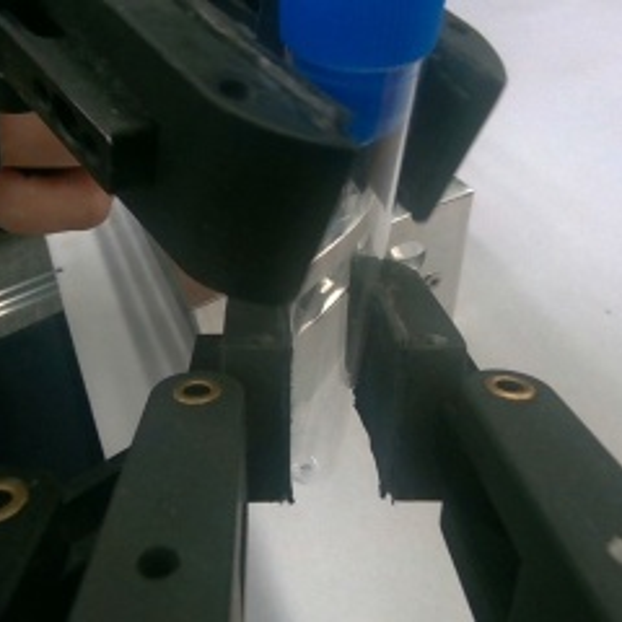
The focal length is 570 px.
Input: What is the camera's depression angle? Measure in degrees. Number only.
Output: 48
